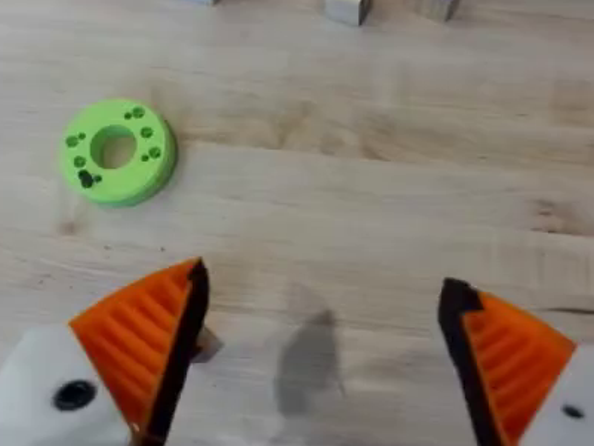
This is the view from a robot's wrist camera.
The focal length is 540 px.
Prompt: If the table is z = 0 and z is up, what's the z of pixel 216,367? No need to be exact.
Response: Relative to the table, the height of pixel 216,367 is 0 mm.

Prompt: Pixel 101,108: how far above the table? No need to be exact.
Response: Measured up from the table, pixel 101,108 is at 19 mm.

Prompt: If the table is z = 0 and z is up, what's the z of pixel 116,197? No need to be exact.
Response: Pixel 116,197 is 19 mm above the table.

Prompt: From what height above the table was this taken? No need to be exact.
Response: The camera is 411 mm above the table.

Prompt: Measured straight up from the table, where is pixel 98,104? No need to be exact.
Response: Relative to the table, the height of pixel 98,104 is 19 mm.

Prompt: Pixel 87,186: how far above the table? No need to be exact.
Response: Measured up from the table, pixel 87,186 is at 20 mm.

